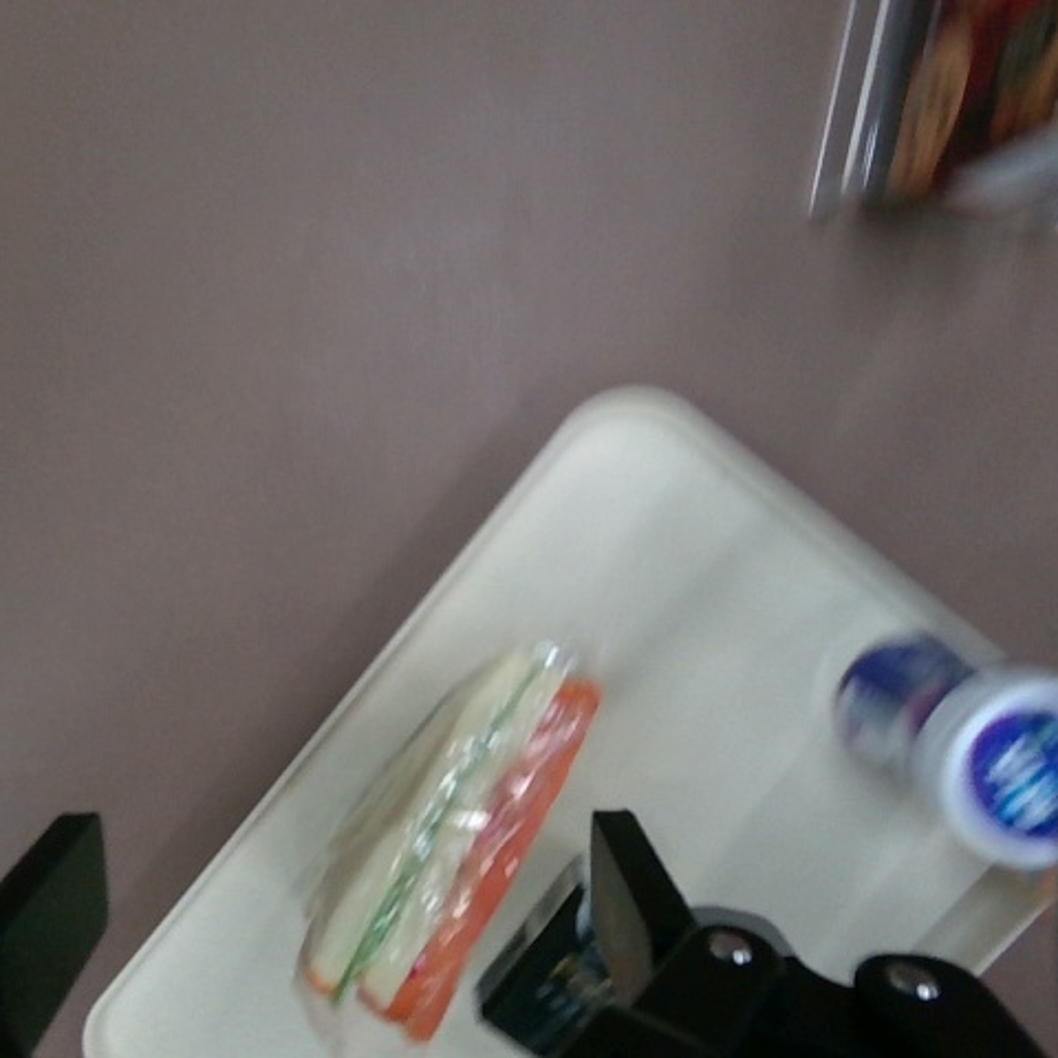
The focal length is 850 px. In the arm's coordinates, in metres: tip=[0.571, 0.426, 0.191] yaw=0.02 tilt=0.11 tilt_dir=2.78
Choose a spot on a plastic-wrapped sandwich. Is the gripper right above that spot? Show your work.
Plastic-wrapped sandwich: at (430, 847)
Spot straight below the gripper: (434, 618)
Error right in the image ≈ 0.002 m
Error up in the image ≈ -0.066 m
Image right, in the arm's axes = (cos(yaw), sin(yaw)) = (cos(0.02), sin(0.02)) = (1.000, 0.020)
Image up, in the arm's axes = (-sin(yaw), cos(yaw)) = (-0.020, 1.000)
Move = error right × image right + error up × image up = 0.002 × (1.000, 0.020) + (-0.066) × (-0.020, 1.000) = (0.003, -0.066) m
New position = tip + move = (0.571, 0.426) + (0.003, -0.066) = (0.574, 0.360) m
Length of the move = √(0.003² + (-0.066)²) = 0.066 m
Lined up (within 0.02 m)? 0.066 ≥ 0.02, so no
